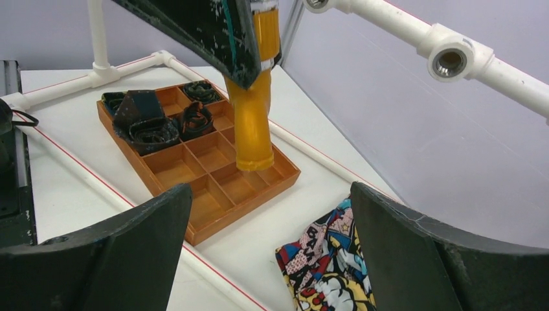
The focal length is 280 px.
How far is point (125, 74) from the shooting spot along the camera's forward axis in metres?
0.685

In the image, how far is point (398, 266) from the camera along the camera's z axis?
0.093 m

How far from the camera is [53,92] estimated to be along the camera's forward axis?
565 millimetres

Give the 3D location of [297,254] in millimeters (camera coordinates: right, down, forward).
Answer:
(41, 163, 466)

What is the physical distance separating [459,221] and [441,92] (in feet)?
0.946

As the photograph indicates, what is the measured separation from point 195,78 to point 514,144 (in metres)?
0.717

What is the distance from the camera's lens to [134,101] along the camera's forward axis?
0.522m

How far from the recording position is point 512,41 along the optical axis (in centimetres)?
49.5

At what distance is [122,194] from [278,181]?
295 millimetres

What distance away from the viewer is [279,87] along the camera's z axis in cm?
88.4

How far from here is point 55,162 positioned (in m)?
0.479

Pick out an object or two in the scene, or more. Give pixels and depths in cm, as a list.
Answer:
- open threaded T-fitting [448,62]: 26.5 cm

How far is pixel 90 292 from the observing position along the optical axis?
6.8 centimetres

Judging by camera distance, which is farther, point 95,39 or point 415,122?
point 415,122

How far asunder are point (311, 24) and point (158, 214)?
0.887 metres

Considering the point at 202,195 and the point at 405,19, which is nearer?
the point at 405,19

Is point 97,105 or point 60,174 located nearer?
point 60,174

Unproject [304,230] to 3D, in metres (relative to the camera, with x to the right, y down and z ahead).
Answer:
(0.061, 0.142, 0.539)
